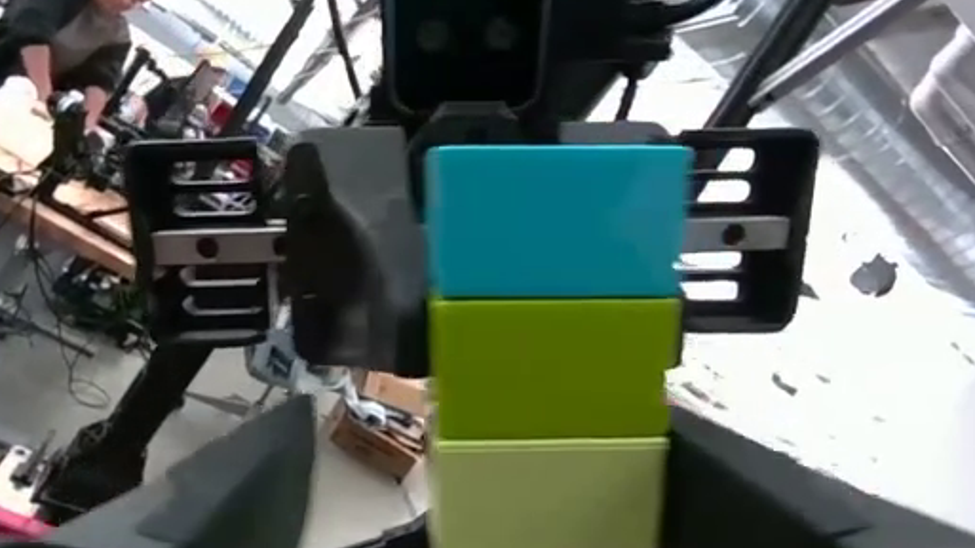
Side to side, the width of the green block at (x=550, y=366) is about 2 cm.
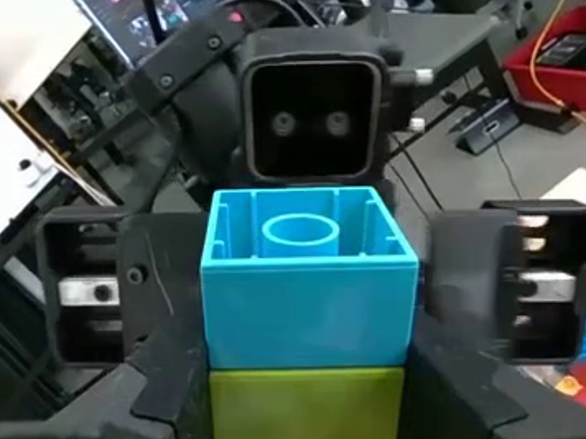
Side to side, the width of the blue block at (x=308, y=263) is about 3 cm.
